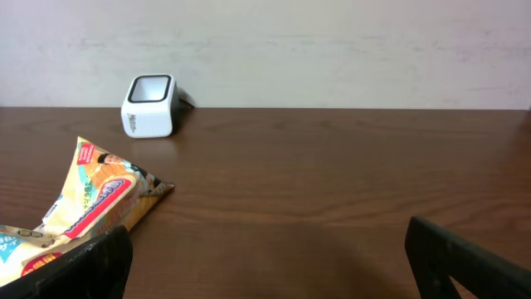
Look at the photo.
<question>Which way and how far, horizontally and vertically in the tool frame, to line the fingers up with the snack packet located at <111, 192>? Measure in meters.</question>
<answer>Left 0.164 m, down 0.091 m.</answer>
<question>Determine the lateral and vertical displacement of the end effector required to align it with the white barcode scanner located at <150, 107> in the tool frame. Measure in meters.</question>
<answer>Left 0.197 m, down 0.057 m.</answer>
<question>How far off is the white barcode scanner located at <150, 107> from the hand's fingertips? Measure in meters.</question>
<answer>About 0.431 m.</answer>
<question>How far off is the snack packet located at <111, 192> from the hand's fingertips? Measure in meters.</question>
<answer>About 0.252 m.</answer>
